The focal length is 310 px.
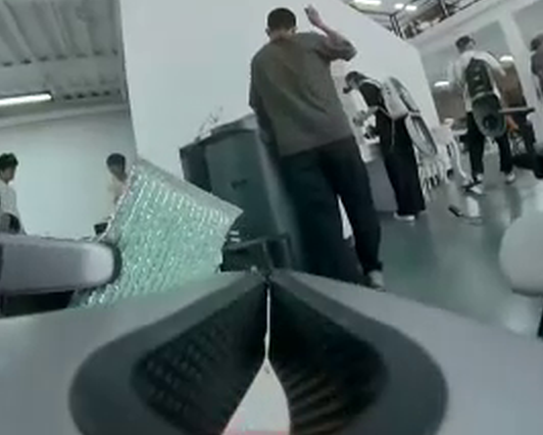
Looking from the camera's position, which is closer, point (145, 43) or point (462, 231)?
point (145, 43)

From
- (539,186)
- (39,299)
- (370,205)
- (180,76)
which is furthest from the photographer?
(539,186)

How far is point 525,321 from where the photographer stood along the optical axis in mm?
1014

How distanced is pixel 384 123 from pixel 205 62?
5.547 ft

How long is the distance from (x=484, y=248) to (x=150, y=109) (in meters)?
2.269

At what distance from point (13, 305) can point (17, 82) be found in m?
4.591

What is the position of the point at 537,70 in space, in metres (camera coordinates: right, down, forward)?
(4.083, -1.904, 3.390)

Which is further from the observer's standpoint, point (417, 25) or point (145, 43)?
point (417, 25)

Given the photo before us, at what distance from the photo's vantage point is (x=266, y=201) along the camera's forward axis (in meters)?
1.574

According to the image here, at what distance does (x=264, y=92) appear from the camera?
1484 mm

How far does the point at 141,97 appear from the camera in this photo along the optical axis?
5.848ft

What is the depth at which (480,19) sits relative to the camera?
4008mm

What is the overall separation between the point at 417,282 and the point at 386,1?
6.904 meters

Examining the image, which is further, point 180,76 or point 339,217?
point 180,76

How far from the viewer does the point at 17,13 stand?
194.5 cm

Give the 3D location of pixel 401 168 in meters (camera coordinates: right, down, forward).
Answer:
(1.194, -0.406, 2.696)

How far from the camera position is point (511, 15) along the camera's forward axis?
11.622 feet

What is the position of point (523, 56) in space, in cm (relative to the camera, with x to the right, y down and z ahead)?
(420.9, -232.7, 369.5)

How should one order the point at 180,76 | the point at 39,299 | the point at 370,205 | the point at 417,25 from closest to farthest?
the point at 39,299 → the point at 370,205 → the point at 180,76 → the point at 417,25

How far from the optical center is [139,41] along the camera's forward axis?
5.720 feet

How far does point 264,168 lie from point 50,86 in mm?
3840

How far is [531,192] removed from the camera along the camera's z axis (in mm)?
2210

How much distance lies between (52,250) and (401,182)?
2.920 metres
